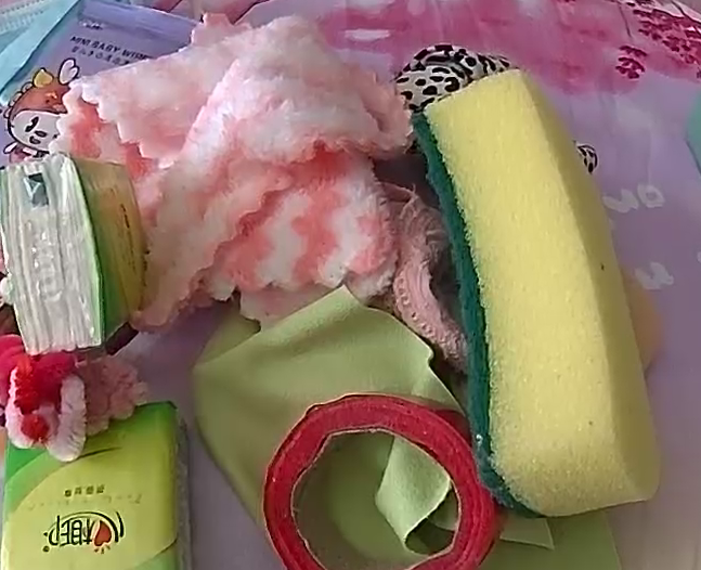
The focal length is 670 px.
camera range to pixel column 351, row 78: 8.4 inches
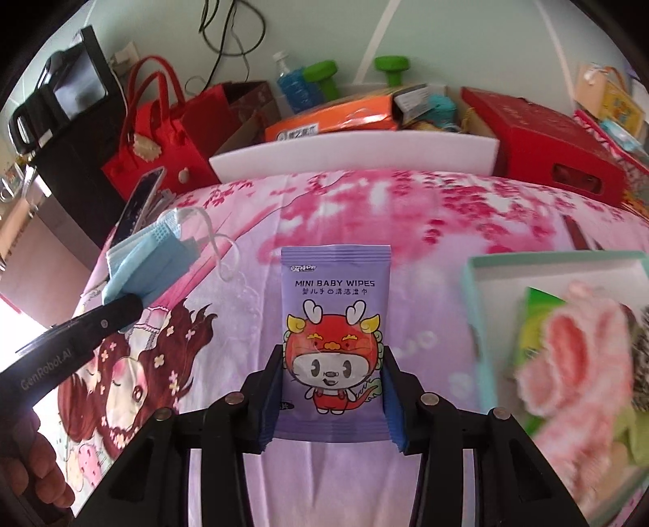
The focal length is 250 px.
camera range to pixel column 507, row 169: 10.9 inches
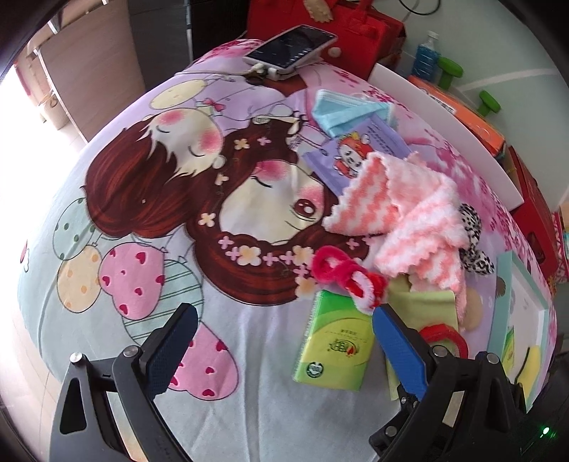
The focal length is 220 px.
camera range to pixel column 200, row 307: 5.7 inches
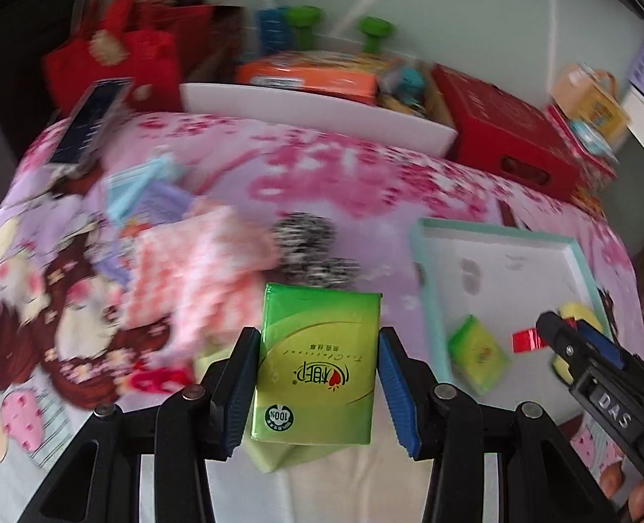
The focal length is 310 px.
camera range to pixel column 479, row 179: 16.0 inches
